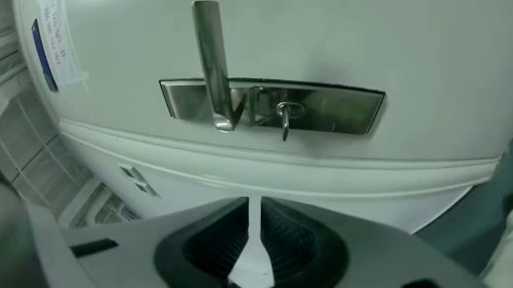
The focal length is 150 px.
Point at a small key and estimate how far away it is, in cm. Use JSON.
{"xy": [286, 118], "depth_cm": 18.9}
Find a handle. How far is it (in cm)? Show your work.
Pixel: (211, 61)
Edges: (202, 68), (226, 63)
Size in pixels = √((226 - 202)² + (68 - 63)²) = 25 px
Actual size ≈ 2.0 cm
Distance from the camera = focal length · actual size / size in pixels = 150 · 2.0 / 25 = 12.0 cm
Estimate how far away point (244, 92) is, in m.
0.180
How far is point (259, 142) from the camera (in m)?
0.244
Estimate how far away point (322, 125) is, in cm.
19.0
